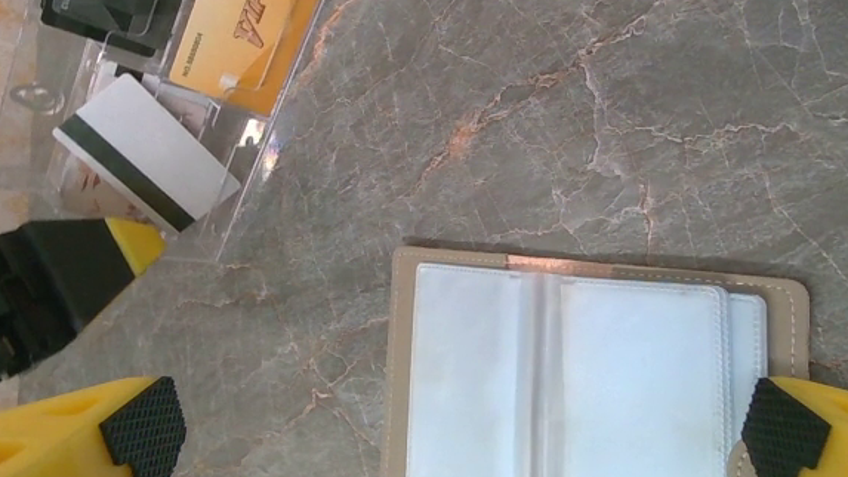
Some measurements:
nearer to lens (the card holder @ (573, 399) / the white card @ (142, 154)) = The card holder.
the white card @ (142, 154) major axis length = 0.08 metres.
the white card @ (142, 154) grip opening = 0.05 metres.
depth at the orange card @ (247, 14) = 0.30 metres.
